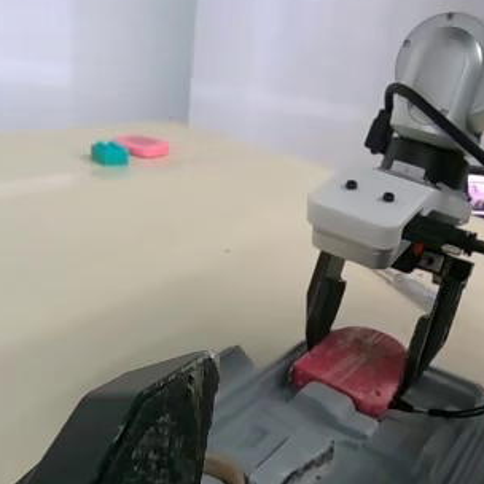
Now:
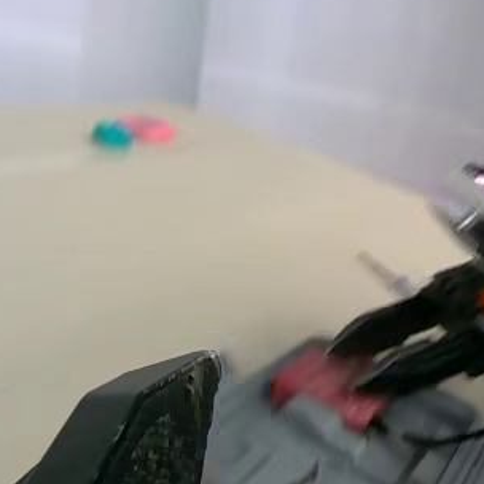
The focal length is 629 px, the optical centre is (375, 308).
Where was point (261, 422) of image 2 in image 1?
[278, 408]
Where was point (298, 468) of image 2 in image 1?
[315, 448]
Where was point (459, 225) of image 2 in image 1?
moved
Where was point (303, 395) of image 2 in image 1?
[315, 382]
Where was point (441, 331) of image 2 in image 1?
moved
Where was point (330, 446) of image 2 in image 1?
[344, 427]
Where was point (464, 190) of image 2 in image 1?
moved
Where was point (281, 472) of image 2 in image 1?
[297, 452]
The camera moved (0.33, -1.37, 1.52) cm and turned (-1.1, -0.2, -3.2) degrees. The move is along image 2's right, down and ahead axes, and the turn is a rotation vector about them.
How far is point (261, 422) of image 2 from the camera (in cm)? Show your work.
Match in image 1: (278, 408)
Lens distortion: small
Corrected for the turn = (278, 408) rotated by (1.1, 0.2, 3.2) degrees = (275, 390)
Disparity in y = 390 - 422 = -32 px
Pixels from centre = 390 - 308 = 82 px
Depth = (focal length · move down - pixels from centre · move ahead) / disparity = (629 · (-1.37) - 82 · 1.52) / (-32) = (-861.73 - 124.64) / (-32) = -986.37 / (-32) = 30.8 cm
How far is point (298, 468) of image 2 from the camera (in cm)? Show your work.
Match in image 1: (315, 448)
Lens distortion: small
Corrected for the turn = (315, 448) rotated by (1.1, 0.2, 3.2) degrees = (310, 432)
Disparity in y = 432 - 468 = -36 px
Pixels from centre = 432 - 308 = 124 px
Depth = (focal length · move down - pixels from centre · move ahead) / disparity = (629 · (-1.37) - 124 · 1.52) / (-36) = (-861.73 - 188.48) / (-36) = -1050.21 / (-36) = 29.2 cm
